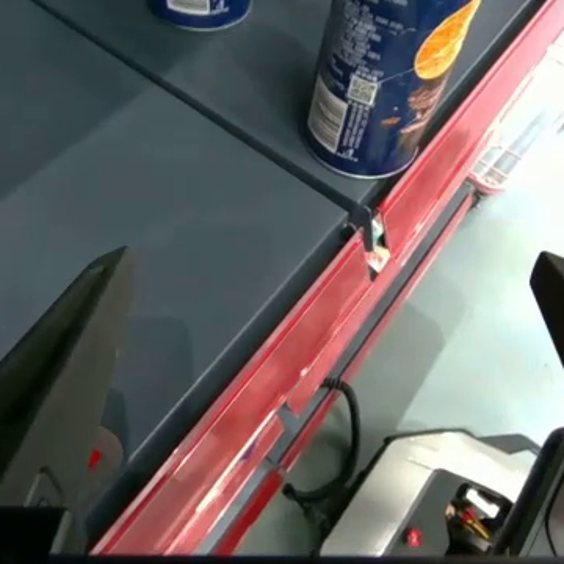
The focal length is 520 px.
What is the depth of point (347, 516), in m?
0.90
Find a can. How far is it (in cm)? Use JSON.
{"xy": [390, 46], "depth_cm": 21.2}
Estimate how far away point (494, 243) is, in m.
1.39
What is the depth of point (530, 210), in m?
1.46
